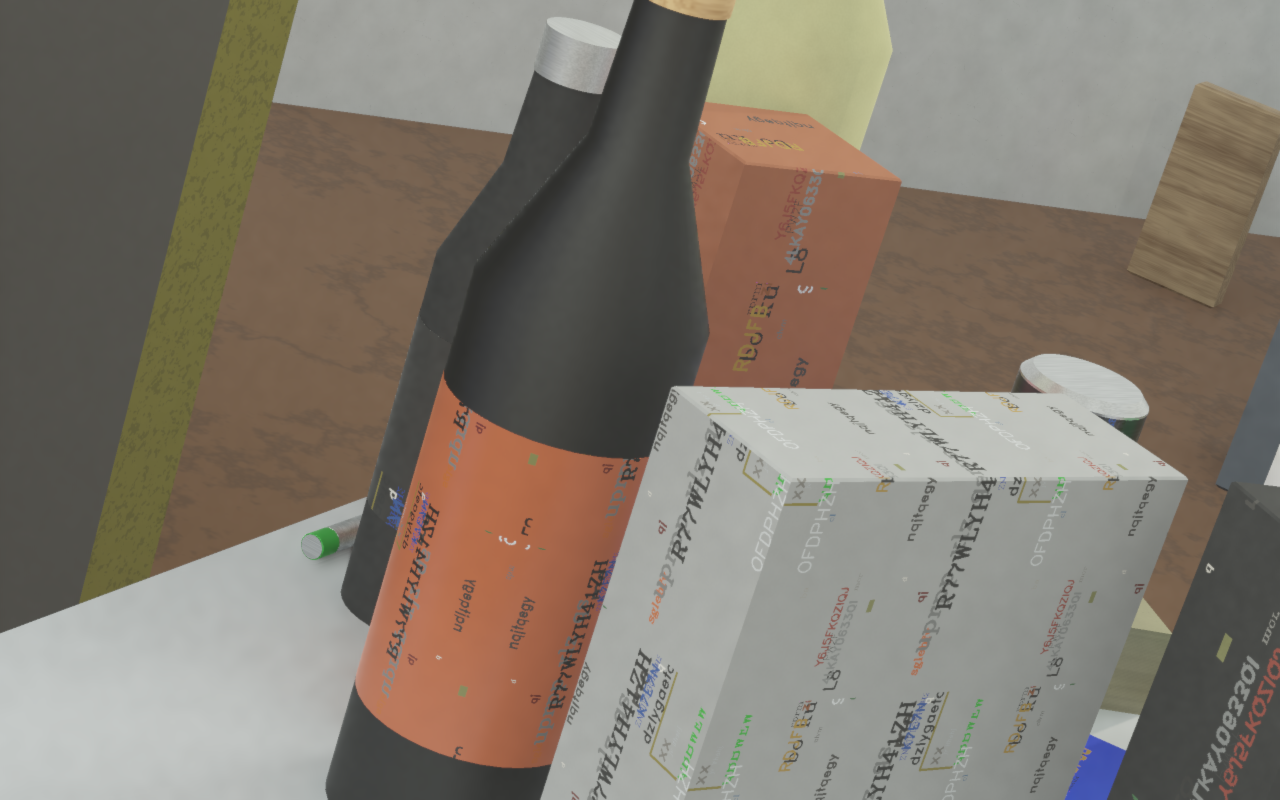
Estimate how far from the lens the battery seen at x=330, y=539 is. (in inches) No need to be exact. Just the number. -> 45
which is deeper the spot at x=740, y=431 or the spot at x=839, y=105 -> spot at x=839, y=105
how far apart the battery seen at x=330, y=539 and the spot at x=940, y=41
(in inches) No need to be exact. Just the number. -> 133
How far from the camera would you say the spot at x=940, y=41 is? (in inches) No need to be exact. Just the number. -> 175
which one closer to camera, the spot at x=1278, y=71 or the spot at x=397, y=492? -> spot at x=397, y=492
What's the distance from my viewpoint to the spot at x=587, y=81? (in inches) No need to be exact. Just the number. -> 41
